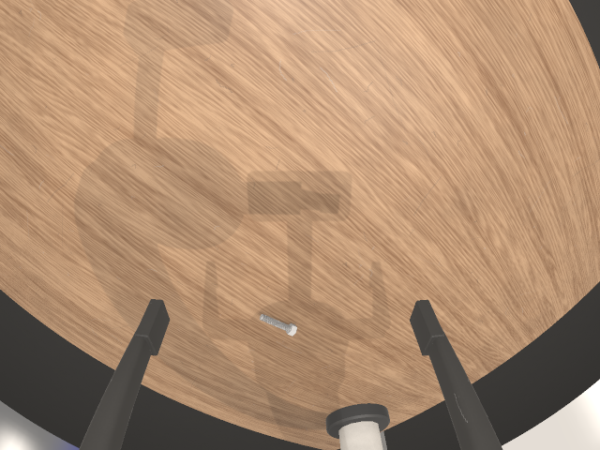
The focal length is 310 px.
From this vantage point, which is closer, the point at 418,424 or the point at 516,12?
the point at 516,12

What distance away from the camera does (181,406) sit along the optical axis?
1.586 meters

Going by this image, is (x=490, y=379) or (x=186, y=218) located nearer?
(x=186, y=218)

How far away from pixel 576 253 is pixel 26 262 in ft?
1.921

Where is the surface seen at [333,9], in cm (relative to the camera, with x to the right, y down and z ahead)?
(1.9, -12.3, 14.7)

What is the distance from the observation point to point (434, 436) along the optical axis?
2.057 metres

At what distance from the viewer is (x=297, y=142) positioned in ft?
0.617

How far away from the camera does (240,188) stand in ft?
0.664

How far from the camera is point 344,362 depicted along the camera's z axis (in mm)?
303

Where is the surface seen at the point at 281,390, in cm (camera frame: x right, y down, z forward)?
(-2.1, 19.4, 33.0)

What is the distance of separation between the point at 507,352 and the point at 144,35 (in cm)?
50.2

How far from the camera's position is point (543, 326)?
1.007ft

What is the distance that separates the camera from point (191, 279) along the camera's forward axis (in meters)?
0.240

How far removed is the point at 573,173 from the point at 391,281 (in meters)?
0.199

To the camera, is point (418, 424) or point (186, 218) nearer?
point (186, 218)

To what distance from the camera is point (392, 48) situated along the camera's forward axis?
15.9 centimetres

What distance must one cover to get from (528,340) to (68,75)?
556 mm
